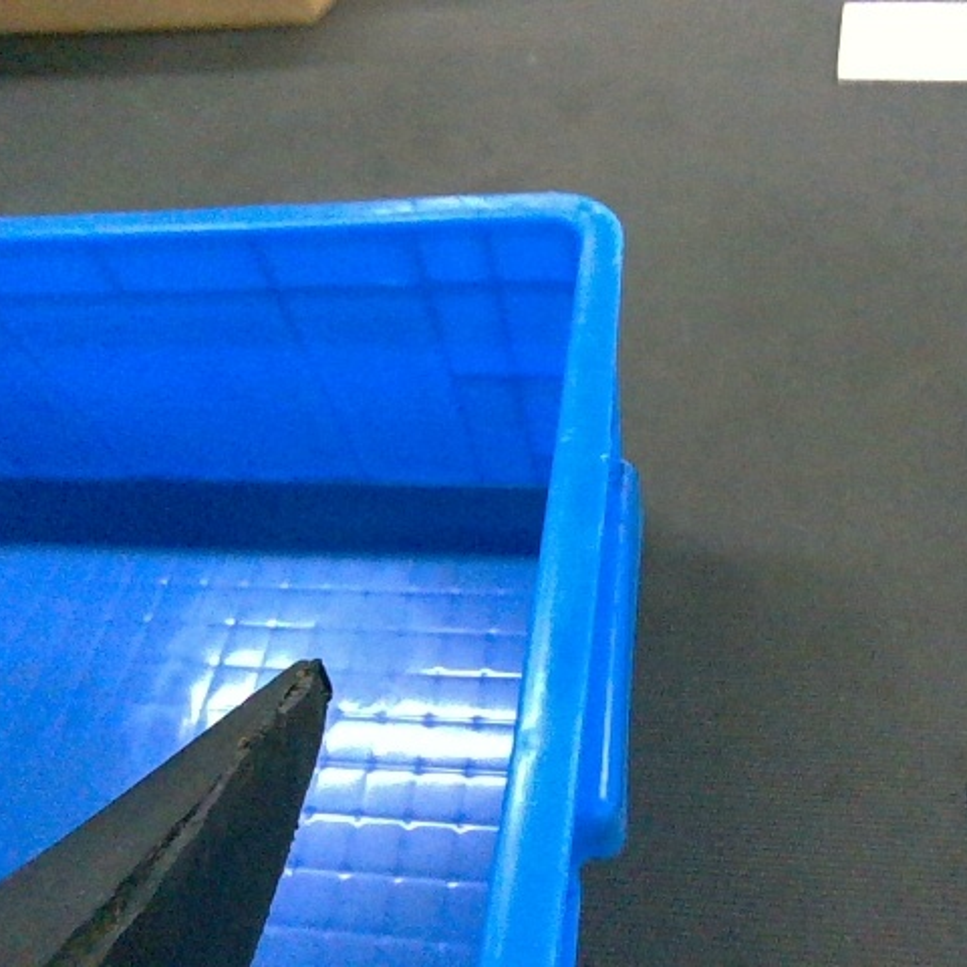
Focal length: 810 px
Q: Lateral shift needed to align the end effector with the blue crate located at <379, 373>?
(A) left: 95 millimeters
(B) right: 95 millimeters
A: A
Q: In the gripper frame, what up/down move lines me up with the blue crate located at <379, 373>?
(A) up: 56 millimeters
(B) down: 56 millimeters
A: B
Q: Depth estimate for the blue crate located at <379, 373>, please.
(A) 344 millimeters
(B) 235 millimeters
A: A
